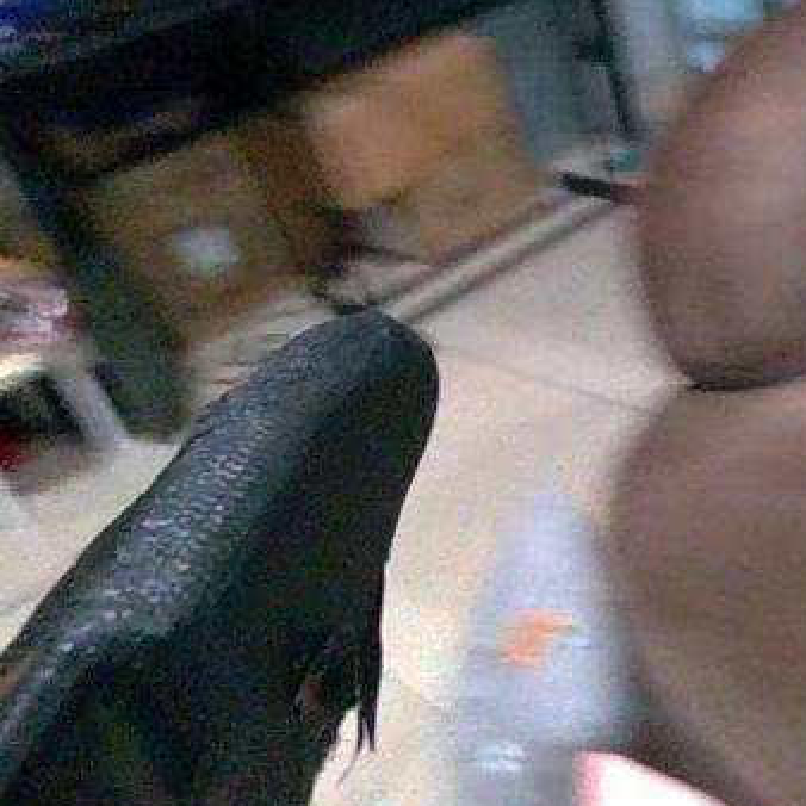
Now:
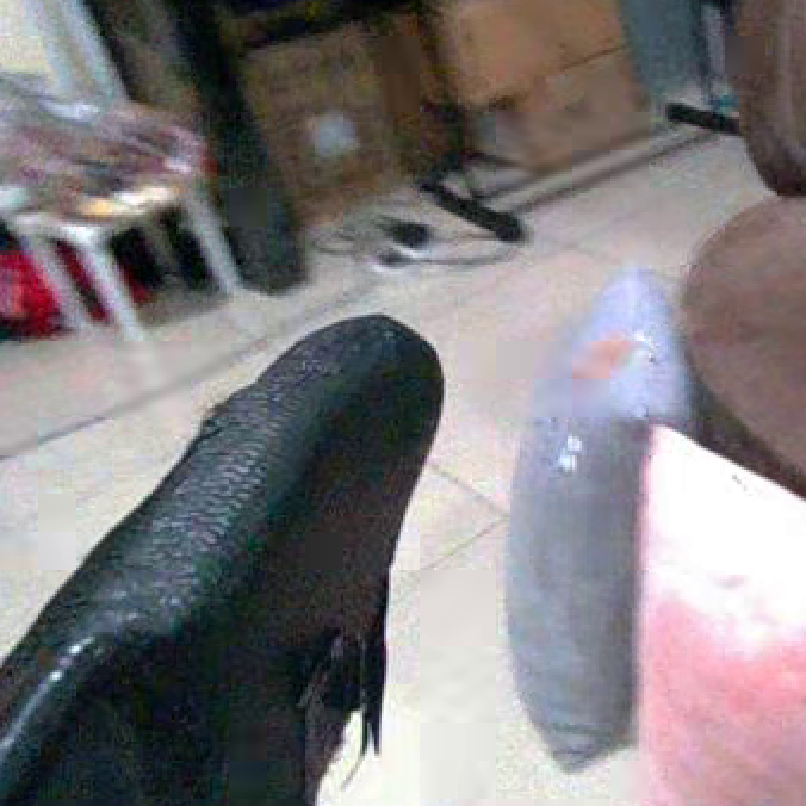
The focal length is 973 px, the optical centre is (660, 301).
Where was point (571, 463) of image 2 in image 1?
[512, 766]
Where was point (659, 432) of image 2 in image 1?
[605, 750]
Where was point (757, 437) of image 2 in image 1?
[709, 740]
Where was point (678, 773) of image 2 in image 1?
out of view
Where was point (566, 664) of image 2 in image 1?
out of view
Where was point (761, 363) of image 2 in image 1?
[705, 652]
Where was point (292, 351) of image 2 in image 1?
on the gripper
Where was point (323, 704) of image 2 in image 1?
on the gripper
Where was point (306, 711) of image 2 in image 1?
on the gripper
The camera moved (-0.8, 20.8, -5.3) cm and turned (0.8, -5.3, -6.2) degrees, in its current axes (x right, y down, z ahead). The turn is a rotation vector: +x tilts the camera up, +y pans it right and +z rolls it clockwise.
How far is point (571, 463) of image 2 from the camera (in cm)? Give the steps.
In image 1: (512, 766)
Lens distortion: small
With the camera's turn undone = (512, 766) rotated by (-0.8, 5.3, 6.2) degrees = (553, 763)
Disparity in y = 763 − 463 = 300 px
Pixels from centre = 763 − 301 = 462 px
Depth = (focal length × move down − pixels from centre × move ahead) / disparity = (973 × 20.8 − 462 × (-5.3)) / 300 = (20238.4 − (-2448.6)) / 300 = 22687 / 300 = 75.6 cm
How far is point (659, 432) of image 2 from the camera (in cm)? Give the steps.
In image 1: (605, 750)
Lens distortion: small
With the camera's turn undone = (605, 750) rotated by (-0.8, 5.3, 6.2) degrees = (646, 761)
Disparity in y = 761 − 432 = 329 px
Pixels from centre = 761 − 301 = 460 px
Depth = (focal length × move down − pixels from centre × move ahead) / disparity = (973 × 20.8 − 460 × (-5.3)) / 329 = (20238.4 − (-2438)) / 329 = 22676.4 / 329 = 68.9 cm
